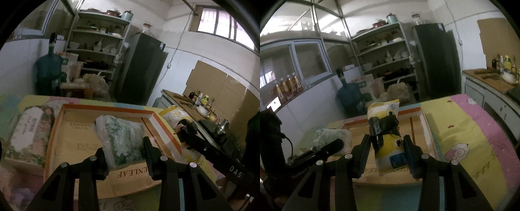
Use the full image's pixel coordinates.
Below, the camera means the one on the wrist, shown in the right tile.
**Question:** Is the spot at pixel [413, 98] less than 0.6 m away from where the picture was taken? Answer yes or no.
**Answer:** No

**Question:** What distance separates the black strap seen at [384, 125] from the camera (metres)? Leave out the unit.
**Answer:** 0.112

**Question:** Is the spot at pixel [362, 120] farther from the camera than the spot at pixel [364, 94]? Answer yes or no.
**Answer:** No

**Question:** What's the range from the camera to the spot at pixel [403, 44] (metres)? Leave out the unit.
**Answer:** 1.682

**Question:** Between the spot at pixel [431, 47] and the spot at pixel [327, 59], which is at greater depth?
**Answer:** spot at pixel [431, 47]

